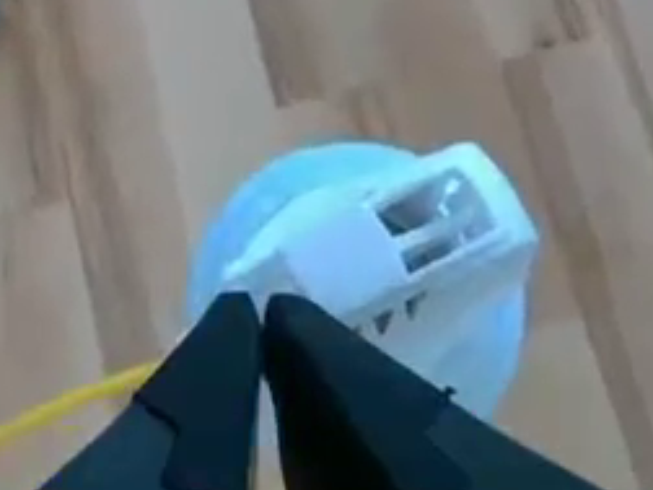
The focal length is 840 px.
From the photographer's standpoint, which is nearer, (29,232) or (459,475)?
(459,475)

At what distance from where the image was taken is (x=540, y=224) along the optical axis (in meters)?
0.332

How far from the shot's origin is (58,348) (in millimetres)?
321

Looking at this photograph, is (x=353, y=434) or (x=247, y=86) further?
(x=247, y=86)

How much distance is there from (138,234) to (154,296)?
26 millimetres

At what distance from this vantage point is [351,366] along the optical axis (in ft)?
0.276

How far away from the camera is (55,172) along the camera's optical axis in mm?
332

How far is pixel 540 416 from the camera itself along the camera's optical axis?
0.320 m

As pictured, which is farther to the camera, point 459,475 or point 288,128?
point 288,128

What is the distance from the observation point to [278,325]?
0.096 m

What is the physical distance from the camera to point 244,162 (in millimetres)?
334

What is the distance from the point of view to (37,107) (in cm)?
33.7

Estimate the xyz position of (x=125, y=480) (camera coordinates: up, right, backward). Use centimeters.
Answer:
(-1.7, -1.5, -6.0)

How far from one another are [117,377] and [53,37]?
146 millimetres

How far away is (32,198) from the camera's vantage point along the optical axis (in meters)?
0.330

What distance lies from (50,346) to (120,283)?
0.037m

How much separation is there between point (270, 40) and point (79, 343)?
14.5 centimetres

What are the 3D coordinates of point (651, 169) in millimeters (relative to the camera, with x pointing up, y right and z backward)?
(29, 120, -336)

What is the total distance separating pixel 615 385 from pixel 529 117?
103 mm

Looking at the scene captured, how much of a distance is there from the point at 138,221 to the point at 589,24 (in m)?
0.194

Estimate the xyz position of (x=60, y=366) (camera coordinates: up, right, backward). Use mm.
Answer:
(-48, -104, -320)
